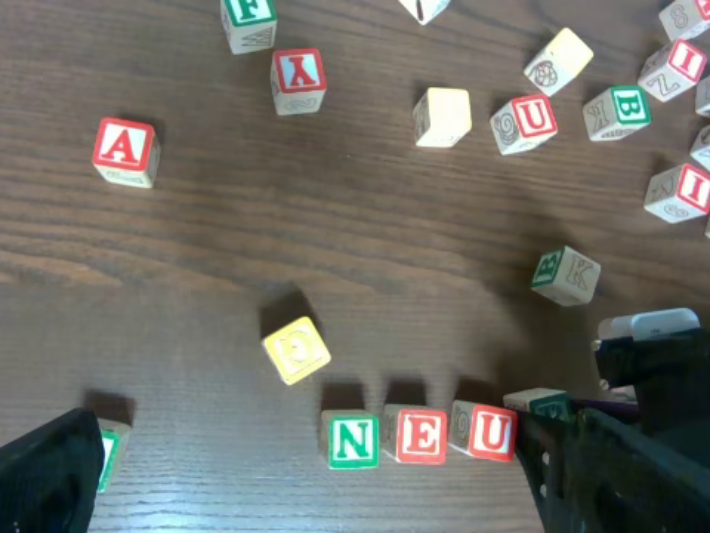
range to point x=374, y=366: 31.7 cm
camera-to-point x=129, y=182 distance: 29.0 cm
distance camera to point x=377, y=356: 31.9 cm
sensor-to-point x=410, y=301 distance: 33.0 cm
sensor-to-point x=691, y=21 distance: 40.6 cm
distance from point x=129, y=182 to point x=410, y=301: 19.7 cm
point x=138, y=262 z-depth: 29.1 cm
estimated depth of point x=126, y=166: 27.0 cm
